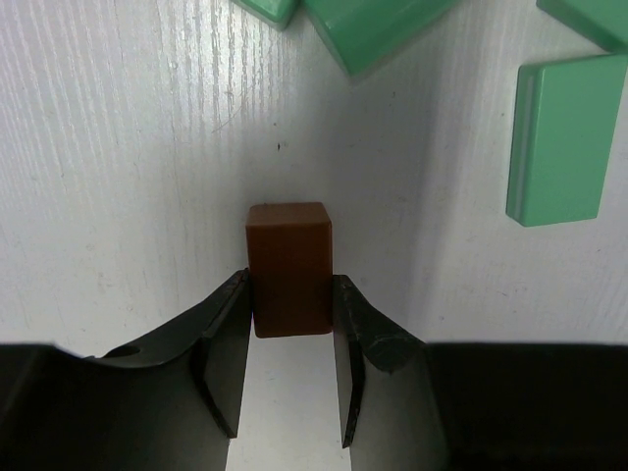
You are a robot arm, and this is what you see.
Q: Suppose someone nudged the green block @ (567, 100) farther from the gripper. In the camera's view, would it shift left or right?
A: right
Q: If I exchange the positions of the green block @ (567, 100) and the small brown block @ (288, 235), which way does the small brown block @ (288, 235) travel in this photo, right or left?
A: right
